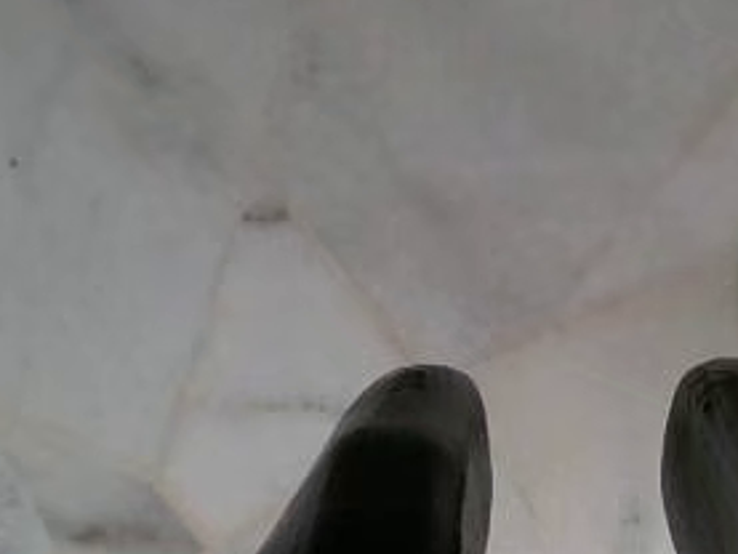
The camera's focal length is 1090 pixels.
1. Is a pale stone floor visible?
yes
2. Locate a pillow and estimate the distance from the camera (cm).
There isn't a pillow in this view.
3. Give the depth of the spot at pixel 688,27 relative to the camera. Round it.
Somewhere near 64 cm.
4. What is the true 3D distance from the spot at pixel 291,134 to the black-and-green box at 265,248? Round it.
I can't see the black-and-green box here.
